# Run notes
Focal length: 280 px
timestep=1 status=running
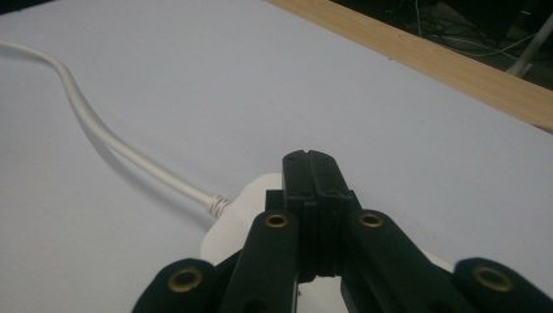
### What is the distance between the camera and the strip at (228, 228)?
5.7 inches

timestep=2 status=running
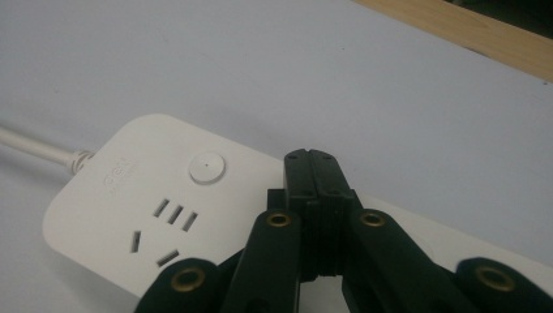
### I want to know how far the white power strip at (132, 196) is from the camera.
4.2 inches

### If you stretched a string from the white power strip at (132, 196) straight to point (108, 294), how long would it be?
1.8 inches

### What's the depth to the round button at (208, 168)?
4.5 inches

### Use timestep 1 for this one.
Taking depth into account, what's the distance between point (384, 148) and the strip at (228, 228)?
5.4 inches

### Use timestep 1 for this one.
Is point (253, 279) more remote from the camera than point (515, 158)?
no

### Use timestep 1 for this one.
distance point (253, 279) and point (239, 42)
12.1 inches

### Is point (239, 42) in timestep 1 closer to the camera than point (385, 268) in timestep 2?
no

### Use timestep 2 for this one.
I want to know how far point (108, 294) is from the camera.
4.6 inches

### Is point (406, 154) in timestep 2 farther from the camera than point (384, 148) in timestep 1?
no

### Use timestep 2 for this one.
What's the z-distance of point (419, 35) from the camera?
8.7 inches

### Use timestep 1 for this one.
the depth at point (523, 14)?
51.9 inches

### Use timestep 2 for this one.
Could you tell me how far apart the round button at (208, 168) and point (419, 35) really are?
7.9 inches

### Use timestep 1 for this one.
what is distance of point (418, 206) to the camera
7.3 inches

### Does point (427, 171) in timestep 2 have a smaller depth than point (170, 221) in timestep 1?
yes

